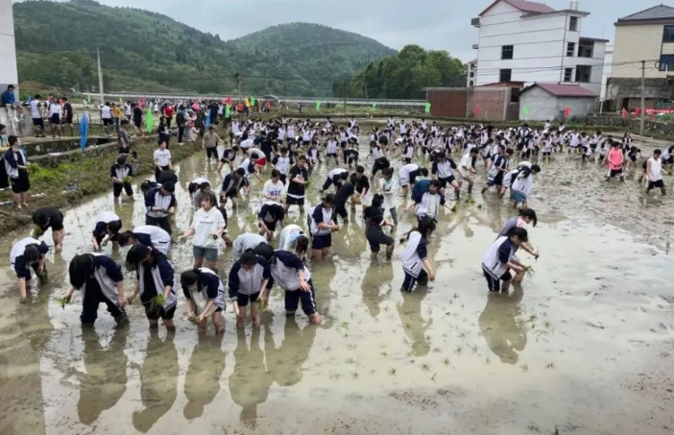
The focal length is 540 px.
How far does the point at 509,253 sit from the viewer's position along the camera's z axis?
735 cm

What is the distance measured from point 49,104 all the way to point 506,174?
17.3m

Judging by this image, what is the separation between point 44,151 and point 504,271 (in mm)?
15308

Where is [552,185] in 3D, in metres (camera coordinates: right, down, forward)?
(6.58, -0.97, 16.56)

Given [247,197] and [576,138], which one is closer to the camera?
[247,197]

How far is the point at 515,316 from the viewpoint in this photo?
7.02m

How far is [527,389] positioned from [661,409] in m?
1.19

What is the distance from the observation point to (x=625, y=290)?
26.0ft

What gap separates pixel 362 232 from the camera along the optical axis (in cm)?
1095

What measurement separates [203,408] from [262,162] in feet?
34.8

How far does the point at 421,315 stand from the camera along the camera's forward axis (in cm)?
704

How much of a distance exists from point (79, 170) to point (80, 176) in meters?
0.88

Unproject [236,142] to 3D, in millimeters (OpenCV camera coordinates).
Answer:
(-4272, -3189, 23094)

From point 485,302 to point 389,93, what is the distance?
6493 centimetres

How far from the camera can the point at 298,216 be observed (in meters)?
11.9

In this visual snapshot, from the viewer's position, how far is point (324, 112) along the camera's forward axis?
44.4m

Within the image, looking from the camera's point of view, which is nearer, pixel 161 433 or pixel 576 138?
pixel 161 433

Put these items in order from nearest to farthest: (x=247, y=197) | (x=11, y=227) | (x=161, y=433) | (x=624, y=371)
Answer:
(x=161, y=433)
(x=624, y=371)
(x=11, y=227)
(x=247, y=197)

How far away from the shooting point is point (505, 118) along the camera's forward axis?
42.1 m

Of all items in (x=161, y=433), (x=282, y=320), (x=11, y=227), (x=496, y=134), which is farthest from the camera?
(x=496, y=134)

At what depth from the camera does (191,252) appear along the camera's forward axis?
9.30 meters

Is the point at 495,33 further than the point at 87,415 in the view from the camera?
Yes

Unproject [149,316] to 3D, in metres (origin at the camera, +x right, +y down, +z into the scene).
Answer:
(-2.18, 1.15, 6.31)
